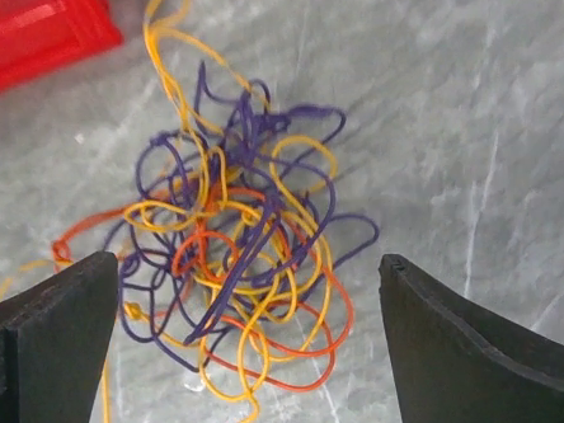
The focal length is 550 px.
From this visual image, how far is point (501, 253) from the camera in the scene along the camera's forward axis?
0.765 feet

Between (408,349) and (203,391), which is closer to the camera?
(408,349)

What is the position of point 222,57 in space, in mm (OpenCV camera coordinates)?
(-27, -69, 245)

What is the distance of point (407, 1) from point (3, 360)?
21.0cm

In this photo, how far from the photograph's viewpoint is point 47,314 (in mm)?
101

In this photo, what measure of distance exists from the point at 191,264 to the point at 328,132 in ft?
0.278

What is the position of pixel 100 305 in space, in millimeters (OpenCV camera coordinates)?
(-44, 23, 134)

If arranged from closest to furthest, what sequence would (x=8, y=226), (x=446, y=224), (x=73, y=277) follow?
(x=73, y=277), (x=446, y=224), (x=8, y=226)

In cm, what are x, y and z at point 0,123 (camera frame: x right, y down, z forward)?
(-13.7, -4.2, 26.1)

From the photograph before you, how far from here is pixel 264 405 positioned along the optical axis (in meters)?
0.250

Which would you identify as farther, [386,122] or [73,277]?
[386,122]

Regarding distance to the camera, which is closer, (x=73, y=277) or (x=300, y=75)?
(x=73, y=277)

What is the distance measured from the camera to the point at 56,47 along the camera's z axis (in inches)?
8.67

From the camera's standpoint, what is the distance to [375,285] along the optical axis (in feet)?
0.790

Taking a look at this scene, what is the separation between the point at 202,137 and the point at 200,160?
10 mm

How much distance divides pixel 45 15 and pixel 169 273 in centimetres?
12.1

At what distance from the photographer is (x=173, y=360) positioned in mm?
255

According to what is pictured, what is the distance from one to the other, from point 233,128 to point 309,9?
0.203ft

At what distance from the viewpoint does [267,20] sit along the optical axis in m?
0.241

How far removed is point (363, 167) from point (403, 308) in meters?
0.123

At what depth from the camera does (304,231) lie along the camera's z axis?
0.243m

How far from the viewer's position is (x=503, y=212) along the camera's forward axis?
0.232 meters

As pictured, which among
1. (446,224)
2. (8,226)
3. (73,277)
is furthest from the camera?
(8,226)
